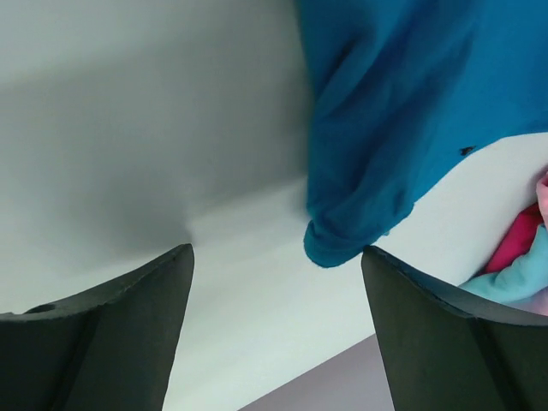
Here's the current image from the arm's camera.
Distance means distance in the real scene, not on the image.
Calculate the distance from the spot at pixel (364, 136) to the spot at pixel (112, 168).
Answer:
Approximately 93 mm.
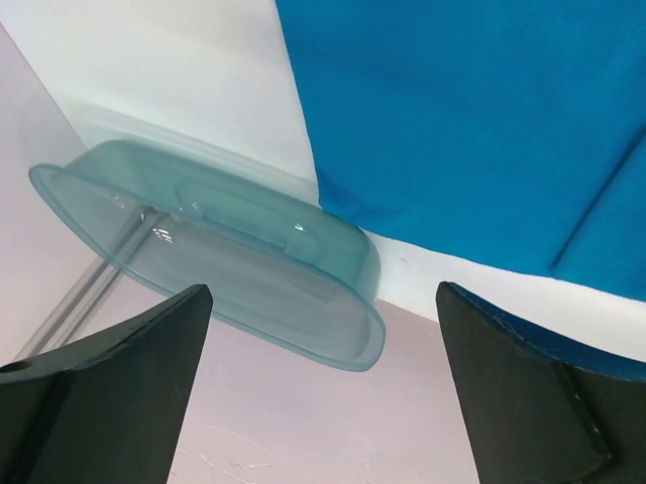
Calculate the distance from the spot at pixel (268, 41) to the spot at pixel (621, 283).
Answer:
Approximately 277 mm.
